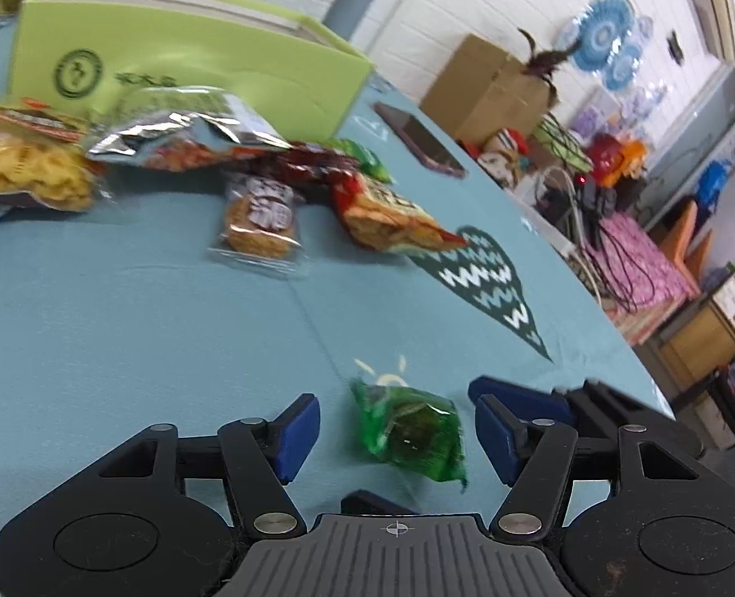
Prompt: please estimate depth for the spot at [657, 190]
Response: 85.3 inches.

Prompt: Compute the depth of the spot at [515, 167] in camera coordinates.
Response: 34.2 inches.

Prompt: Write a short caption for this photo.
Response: A robot gripper reaches toward a small wrapped item on a blue tabletop scattered with snacks.

Prompt: Is the spot at [604, 443] less than 8 inches out from the lens?
Response: Yep.

Prompt: Which lies at a shorter distance from the camera: the table at [116, 335] or the spot at [637, 264]?
Response: The table at [116, 335].

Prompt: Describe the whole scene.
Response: A black two-fingered gripper with blue tips is over a blue-covered table, with a small green wrapped item between its fingers. Several packaged snacks and a light green box sit further back on the table. Behind it, a cluttered room shows a cardboard box, cables, a pink cloth and blue round decorations on a white brick wall.

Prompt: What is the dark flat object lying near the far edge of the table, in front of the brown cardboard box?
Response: A smartphone

